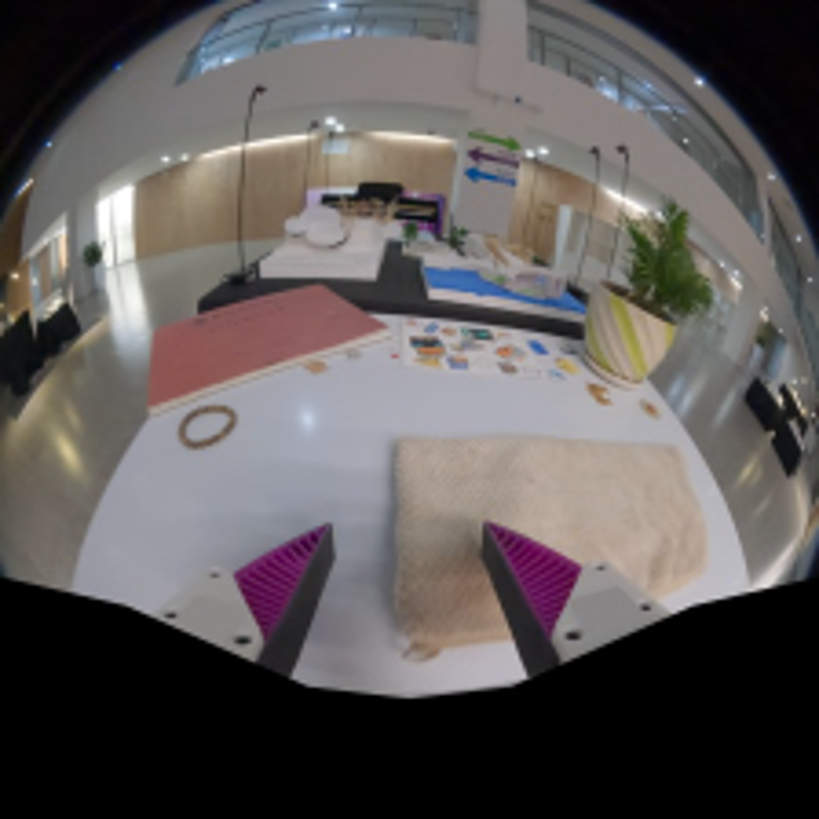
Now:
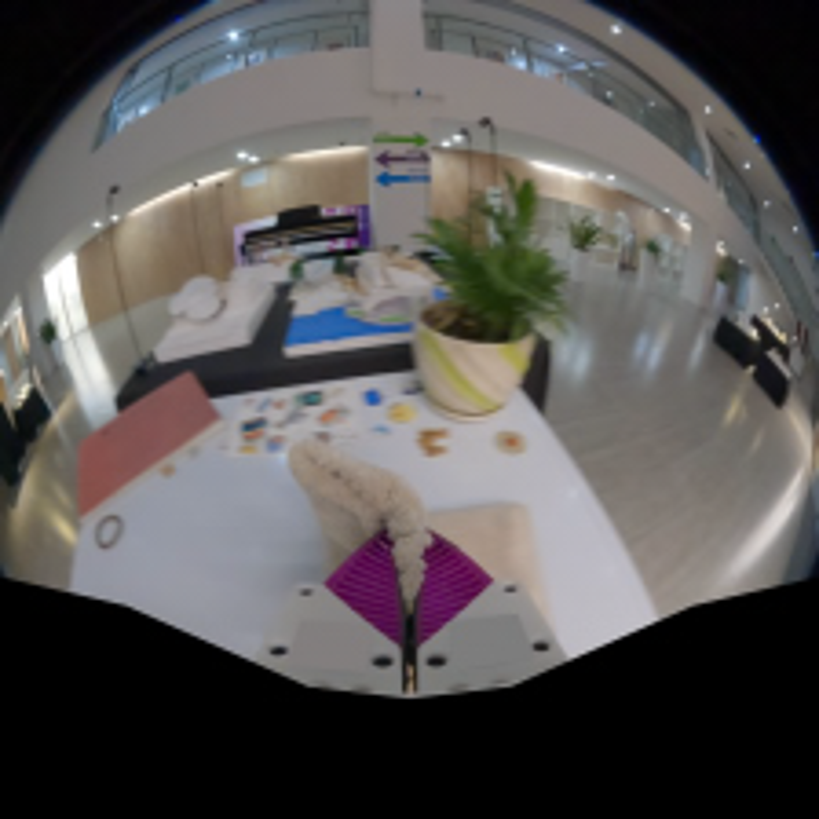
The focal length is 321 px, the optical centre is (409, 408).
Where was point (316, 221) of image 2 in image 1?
[397, 199]
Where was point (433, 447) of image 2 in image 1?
[601, 398]
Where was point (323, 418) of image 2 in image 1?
[500, 353]
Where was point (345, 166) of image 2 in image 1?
[428, 154]
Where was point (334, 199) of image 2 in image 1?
[412, 183]
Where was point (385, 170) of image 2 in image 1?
[475, 165]
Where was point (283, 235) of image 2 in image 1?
[362, 206]
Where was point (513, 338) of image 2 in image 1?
[673, 322]
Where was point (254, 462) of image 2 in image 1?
[438, 375]
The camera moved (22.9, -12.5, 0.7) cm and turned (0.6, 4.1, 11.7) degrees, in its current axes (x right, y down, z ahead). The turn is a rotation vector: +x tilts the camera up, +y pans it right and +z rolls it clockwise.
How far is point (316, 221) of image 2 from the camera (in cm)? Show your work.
Same point in image 1: (397, 199)
Lens distortion: too large to triangulate
Depth ≈ 303.0 cm
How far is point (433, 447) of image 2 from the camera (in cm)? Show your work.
Same point in image 1: (601, 398)
Lens distortion: too large to triangulate
Depth ≈ 45.4 cm
